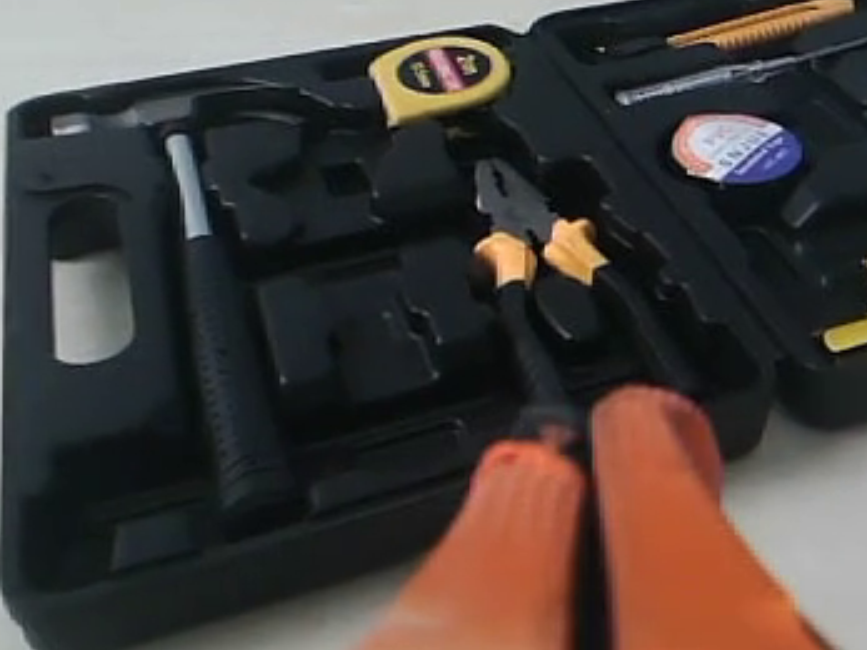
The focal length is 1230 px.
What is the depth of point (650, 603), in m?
0.081
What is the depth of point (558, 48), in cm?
54.9
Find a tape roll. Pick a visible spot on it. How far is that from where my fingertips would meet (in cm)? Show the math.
Where the fingertips would meet: pixel (590, 491), depth ≈ 12.0 cm
Tape roll: pixel (730, 146), depth ≈ 47.0 cm
Forward = object depth - fingertip depth = 47.0 - 12.0 = 35.0 cm
Right of the fingertips ≈ 5.2 cm
Down from the fingertips ≈ -3.9 cm
Total distance = sqrt(forward^2 + right^2 + down^2) = sqrt(35.0^2 + 5.2^2 + (-3.9)^2) = 35.6 cm
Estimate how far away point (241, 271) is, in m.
0.418
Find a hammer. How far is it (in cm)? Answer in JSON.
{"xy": [211, 328], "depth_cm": 37.9}
